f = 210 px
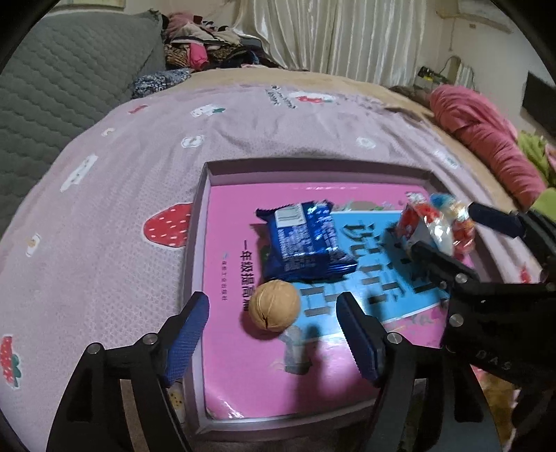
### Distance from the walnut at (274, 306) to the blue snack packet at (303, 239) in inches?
around 2.1 inches

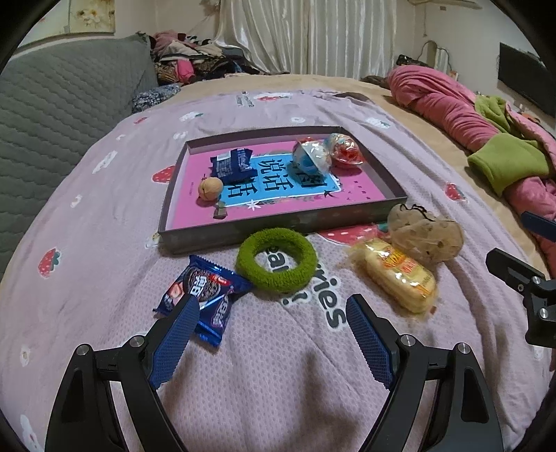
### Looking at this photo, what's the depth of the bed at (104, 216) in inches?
around 10.1 inches

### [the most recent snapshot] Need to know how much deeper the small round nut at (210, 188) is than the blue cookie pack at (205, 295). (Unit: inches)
around 3.7 inches

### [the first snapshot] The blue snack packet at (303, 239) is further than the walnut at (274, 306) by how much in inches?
around 1.3 inches

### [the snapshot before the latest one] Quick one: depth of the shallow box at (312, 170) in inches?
around 9.0 inches

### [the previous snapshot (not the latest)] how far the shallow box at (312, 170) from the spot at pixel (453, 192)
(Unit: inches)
around 10.1 inches

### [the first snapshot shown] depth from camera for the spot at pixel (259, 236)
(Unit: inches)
around 7.2 inches

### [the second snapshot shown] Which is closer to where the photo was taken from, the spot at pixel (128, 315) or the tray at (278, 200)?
the spot at pixel (128, 315)

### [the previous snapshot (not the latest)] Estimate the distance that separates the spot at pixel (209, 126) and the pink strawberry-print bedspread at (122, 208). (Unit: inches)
around 7.8 inches

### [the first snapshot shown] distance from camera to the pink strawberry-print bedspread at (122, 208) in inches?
around 7.5 inches

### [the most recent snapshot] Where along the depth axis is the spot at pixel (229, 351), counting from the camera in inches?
around 6.0 inches

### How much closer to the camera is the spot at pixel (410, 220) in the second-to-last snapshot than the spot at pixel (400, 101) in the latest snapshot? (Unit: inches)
19.8 inches

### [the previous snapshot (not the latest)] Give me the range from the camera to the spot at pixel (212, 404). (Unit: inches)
around 3.9 inches

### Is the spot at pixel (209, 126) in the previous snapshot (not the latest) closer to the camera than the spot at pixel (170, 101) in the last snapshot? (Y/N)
Y

